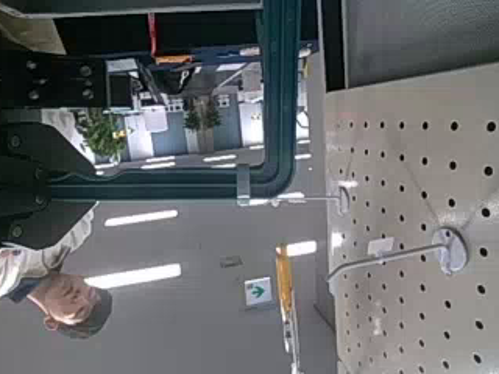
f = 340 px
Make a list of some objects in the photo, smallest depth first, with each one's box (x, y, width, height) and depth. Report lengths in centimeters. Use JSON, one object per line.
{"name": "metal pegboard hook", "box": [327, 228, 141, 56], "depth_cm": 26.1}
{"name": "ceiling light", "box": [86, 263, 95, 27], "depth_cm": 346.6}
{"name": "ceiling light", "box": [104, 210, 74, 18], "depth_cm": 420.8}

